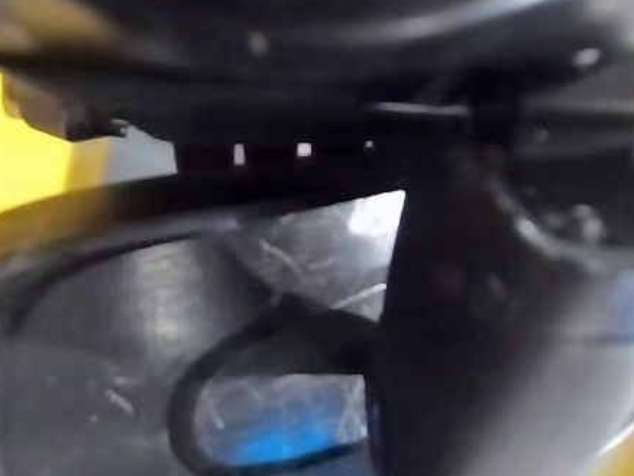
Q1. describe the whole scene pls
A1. Dark, shiny black parts fill most of the frame, and the view is quite blurry. Behind them is a scratched, reflective grey surface with a blue patch near the bottom. There's a bright yellow area at the left edge.

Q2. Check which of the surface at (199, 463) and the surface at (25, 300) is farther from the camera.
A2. the surface at (199, 463)

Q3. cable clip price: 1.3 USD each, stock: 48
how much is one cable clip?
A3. One cable clip costs 1.3 USD.

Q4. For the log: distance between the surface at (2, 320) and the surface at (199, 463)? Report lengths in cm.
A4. 5 cm

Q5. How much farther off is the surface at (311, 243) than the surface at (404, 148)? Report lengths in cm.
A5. 2 cm

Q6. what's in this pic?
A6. A blurry close-up of glossy black parts, with a curved black loop in front of a scuffed grey surface.

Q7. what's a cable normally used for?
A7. It's normally used to carry power or data between devices.

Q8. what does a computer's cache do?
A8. It keeps recently or often used data close by so it can be fetched faster.

